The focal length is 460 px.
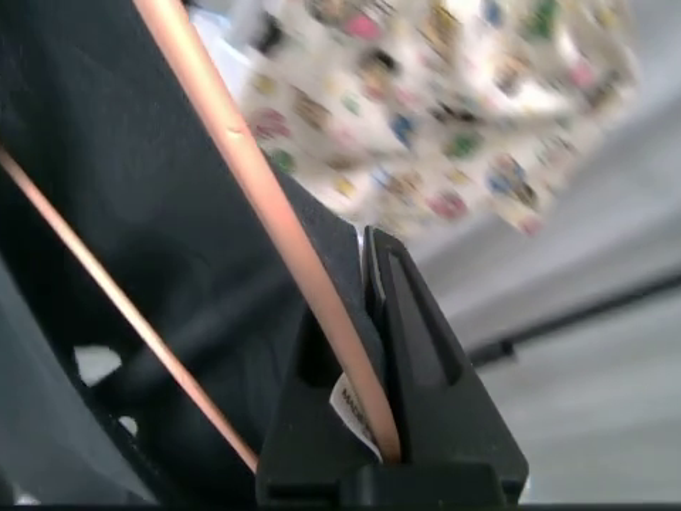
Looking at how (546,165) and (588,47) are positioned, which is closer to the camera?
(588,47)

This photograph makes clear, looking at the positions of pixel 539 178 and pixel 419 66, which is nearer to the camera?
pixel 419 66

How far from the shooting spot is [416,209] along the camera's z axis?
63.9 centimetres

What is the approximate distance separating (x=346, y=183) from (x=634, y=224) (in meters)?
0.680

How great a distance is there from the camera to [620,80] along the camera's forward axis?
473 mm

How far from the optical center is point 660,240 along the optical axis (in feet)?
3.023

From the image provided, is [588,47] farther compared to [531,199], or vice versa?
[531,199]

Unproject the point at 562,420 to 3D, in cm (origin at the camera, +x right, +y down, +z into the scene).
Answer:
(58.8, 43.9, 122.5)

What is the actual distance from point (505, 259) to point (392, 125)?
75.2cm

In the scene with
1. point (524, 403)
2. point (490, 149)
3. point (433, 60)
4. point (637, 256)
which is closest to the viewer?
point (433, 60)

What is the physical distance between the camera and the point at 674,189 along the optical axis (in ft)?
2.862

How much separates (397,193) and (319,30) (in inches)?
10.05

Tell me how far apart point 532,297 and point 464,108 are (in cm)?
80.2

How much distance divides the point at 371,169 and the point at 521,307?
0.778 m

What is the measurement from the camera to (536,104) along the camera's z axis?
1.587 feet

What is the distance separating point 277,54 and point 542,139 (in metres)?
0.325

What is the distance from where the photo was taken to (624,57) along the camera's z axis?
1.476ft

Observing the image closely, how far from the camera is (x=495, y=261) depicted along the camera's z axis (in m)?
1.180

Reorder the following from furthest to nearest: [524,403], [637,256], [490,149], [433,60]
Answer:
1. [524,403]
2. [637,256]
3. [490,149]
4. [433,60]

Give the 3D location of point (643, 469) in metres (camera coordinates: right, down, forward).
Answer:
(0.731, 0.516, 1.116)

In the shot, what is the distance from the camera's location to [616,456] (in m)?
1.153

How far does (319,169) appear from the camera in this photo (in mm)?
578

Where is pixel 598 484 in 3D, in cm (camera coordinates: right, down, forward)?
(68.1, 60.7, 122.0)
